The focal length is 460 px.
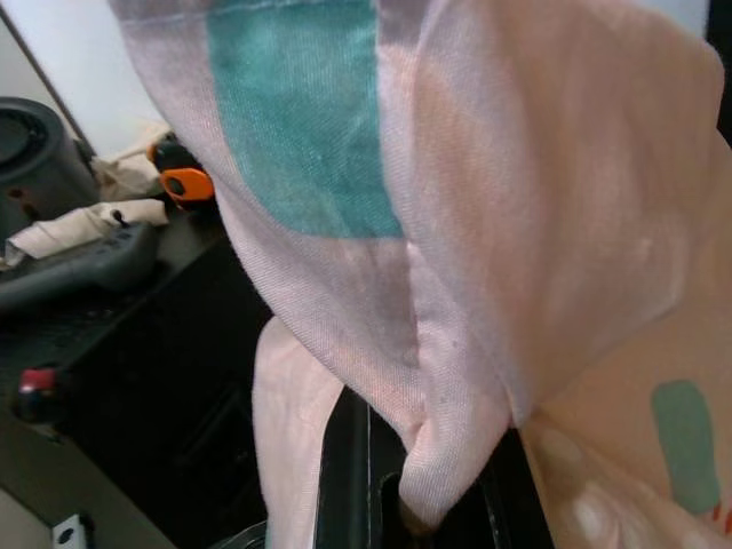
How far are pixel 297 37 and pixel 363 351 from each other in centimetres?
4.3

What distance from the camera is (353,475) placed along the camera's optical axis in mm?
62

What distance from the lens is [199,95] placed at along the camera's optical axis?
0.200 feet

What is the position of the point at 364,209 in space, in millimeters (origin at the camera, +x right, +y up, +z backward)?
(0, 8, -61)

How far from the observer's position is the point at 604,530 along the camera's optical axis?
8.3cm

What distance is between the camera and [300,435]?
119 mm

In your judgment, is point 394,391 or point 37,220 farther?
point 37,220

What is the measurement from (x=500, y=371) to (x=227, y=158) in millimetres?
47

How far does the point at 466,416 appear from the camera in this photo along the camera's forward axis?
0.06 meters

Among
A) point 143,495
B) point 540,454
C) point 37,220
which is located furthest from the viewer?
point 37,220

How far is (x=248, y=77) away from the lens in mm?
60

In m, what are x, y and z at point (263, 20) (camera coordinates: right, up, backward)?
(-0.013, 0.032, -0.059)

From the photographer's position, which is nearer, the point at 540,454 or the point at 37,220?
the point at 540,454

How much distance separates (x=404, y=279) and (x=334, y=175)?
1.6 centimetres

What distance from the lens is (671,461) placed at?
12.5cm

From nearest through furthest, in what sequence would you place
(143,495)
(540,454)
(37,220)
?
(540,454)
(143,495)
(37,220)

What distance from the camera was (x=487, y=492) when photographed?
0.06 meters

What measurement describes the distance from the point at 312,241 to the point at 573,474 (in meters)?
0.07

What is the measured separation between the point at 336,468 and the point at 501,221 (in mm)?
40

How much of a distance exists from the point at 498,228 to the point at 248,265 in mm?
35

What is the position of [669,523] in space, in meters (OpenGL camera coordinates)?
(0.065, -0.054, -0.099)

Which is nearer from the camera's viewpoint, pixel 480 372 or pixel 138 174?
pixel 480 372

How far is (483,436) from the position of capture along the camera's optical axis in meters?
0.06
